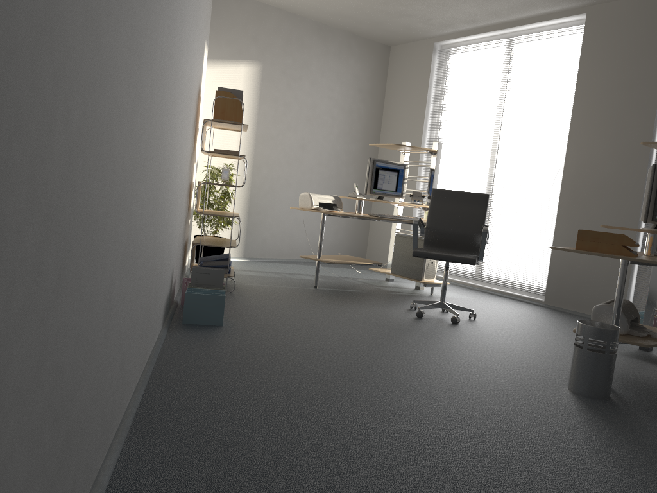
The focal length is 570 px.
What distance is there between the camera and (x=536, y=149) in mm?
6158

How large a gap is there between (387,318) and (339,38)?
4321 mm

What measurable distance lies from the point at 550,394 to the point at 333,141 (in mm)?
5085

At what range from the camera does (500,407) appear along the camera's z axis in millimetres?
2624

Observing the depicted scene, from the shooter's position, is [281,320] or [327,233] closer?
[281,320]

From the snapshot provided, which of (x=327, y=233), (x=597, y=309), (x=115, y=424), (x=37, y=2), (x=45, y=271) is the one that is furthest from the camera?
(x=327, y=233)

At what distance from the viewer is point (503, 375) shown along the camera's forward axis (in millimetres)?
3155

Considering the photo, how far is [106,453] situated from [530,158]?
5560mm

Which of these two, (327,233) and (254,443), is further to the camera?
(327,233)

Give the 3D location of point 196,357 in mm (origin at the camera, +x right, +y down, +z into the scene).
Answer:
(-666, 560, 2861)

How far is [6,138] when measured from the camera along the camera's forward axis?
72 cm

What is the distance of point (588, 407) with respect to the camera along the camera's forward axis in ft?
9.10

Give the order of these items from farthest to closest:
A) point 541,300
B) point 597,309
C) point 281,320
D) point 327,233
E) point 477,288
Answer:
1. point 327,233
2. point 477,288
3. point 541,300
4. point 281,320
5. point 597,309

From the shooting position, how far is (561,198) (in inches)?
225

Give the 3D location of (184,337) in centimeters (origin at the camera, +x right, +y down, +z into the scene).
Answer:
(-81, 51, 320)

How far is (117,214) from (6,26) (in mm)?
878

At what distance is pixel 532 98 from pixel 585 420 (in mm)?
4479

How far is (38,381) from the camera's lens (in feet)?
3.16

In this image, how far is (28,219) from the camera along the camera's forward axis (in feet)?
2.74

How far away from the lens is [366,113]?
767 cm

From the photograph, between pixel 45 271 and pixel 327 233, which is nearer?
pixel 45 271

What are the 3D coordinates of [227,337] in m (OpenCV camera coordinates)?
(-0.59, 0.53, 3.31)

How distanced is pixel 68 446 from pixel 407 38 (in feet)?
23.0
